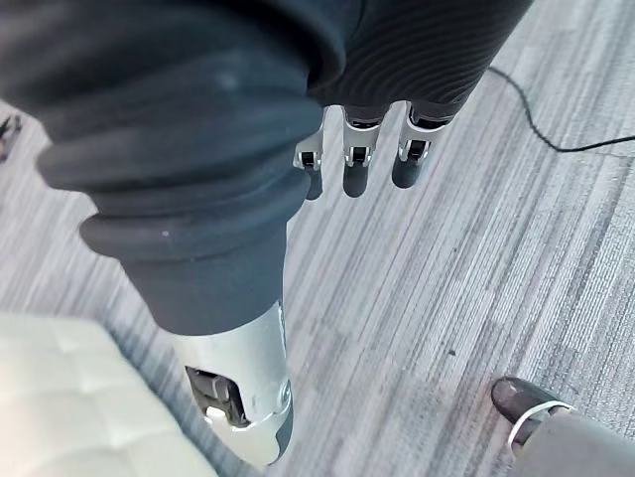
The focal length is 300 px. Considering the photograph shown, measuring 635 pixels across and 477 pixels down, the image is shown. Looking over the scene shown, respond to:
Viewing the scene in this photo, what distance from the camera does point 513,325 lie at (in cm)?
51.9

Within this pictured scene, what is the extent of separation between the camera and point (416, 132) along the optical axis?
5.11 inches

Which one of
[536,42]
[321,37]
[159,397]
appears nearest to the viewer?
[321,37]

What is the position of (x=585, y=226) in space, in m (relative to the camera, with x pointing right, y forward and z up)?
(0.467, 0.503, 0.042)

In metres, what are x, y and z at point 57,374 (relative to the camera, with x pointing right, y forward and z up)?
(-0.675, 0.799, -0.330)

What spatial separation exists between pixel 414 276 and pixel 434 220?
4.94 inches

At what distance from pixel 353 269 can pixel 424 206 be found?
0.673 ft

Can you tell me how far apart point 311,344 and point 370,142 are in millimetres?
603

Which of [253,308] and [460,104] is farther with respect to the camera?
[460,104]

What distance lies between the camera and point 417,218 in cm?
64.4

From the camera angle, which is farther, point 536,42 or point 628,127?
point 536,42

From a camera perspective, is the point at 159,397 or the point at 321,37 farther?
the point at 159,397

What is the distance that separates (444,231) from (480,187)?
0.361 ft

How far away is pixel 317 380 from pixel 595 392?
474 mm

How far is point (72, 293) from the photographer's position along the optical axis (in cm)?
136.2

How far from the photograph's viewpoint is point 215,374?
2.56 inches

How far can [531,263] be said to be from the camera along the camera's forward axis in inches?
20.78

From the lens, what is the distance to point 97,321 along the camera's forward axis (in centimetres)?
118.9

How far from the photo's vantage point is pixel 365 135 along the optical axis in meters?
0.148

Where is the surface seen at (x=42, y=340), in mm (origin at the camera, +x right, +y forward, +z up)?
(-845, 945, -283)

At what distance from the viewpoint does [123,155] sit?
44mm

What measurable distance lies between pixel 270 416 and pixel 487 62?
0.097 metres

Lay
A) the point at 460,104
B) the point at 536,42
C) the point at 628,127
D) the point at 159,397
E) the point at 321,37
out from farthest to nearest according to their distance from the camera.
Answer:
1. the point at 159,397
2. the point at 536,42
3. the point at 628,127
4. the point at 460,104
5. the point at 321,37
